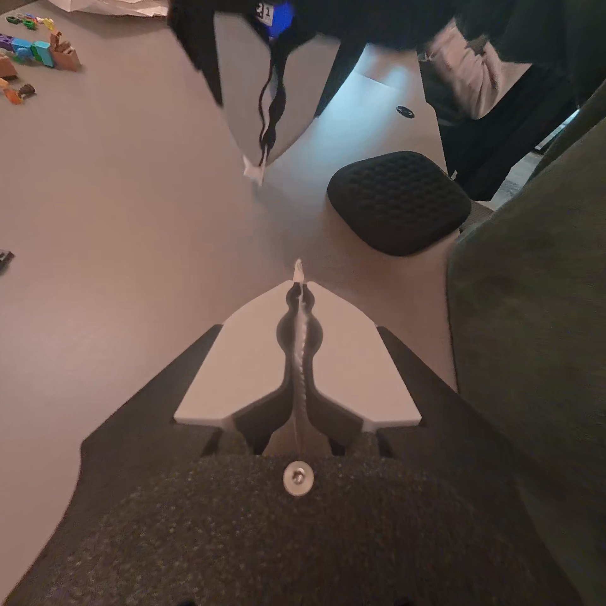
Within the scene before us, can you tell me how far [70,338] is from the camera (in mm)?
156

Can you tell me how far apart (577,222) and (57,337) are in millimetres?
350

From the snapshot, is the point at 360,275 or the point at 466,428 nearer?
the point at 466,428

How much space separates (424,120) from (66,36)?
0.50 meters

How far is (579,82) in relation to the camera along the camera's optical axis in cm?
22.7

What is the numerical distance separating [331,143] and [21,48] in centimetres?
32.4

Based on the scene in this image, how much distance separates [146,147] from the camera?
0.24 meters

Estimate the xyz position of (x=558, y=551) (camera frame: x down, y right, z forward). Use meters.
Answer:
(0.150, 0.154, 0.154)

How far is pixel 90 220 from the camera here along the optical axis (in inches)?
7.68

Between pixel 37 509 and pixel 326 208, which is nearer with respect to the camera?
pixel 37 509

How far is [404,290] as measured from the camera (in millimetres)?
245

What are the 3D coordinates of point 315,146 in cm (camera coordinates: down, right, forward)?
(-19.7, 1.6, 31.9)

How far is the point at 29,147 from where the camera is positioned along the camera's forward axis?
210 mm

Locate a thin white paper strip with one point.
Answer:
(300, 344)

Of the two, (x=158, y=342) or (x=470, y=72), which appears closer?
(x=158, y=342)

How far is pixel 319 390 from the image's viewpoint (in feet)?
0.23

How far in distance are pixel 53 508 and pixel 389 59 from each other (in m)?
0.81

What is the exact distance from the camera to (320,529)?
43mm

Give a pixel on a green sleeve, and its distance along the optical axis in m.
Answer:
(531, 328), 0.191 m

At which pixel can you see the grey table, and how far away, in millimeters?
[131,229], 200 millimeters
